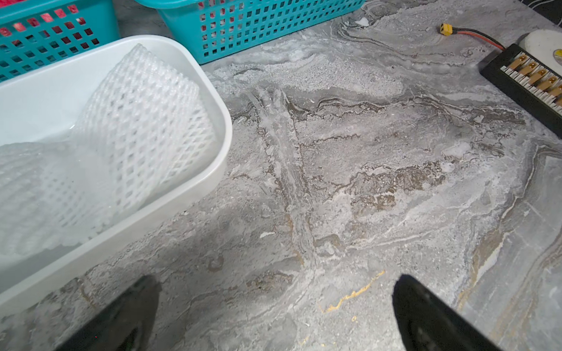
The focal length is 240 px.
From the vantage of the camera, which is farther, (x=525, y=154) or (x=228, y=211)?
(x=525, y=154)

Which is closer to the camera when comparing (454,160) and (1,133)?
(1,133)

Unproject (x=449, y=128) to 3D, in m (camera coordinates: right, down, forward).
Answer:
(0.208, -0.055, 0.301)

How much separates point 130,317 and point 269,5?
283mm

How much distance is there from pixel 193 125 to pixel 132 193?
70mm

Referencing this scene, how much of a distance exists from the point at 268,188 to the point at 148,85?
138 mm

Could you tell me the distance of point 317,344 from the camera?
212 millimetres

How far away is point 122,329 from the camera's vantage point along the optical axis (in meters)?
0.08

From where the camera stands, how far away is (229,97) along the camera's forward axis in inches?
11.33

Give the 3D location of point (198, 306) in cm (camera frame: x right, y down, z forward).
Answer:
(-6.9, 10.1, 21.3)

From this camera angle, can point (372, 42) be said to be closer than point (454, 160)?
No

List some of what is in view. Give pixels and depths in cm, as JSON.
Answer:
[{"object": "white tub", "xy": [222, 127], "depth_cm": 20.4}]

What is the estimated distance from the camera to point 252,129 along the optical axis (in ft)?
0.90

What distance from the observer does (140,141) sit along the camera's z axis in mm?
189

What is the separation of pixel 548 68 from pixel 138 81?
0.50 meters

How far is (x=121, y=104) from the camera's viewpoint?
0.624ft

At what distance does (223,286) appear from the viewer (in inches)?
8.63

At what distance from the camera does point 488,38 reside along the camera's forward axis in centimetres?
35.7
